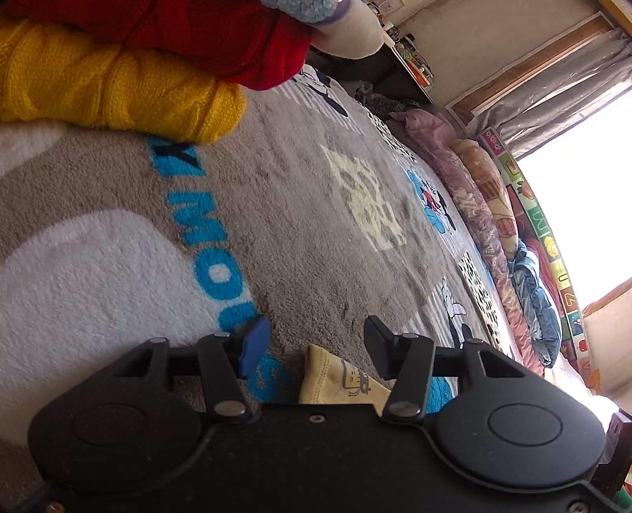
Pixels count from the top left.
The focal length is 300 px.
Prompt: Between pixel <409, 268> and pixel <222, 370>, how far is it (mm)? Roughly is fine.
Response: 325 mm

Prompt: Which sits further from the lens, pixel <409, 268> or pixel <383, 144>?
Response: Pixel <383, 144>

Prompt: Which sits further from the lens, pixel <512, 386> or pixel <535, 219>?
Response: Pixel <535, 219>

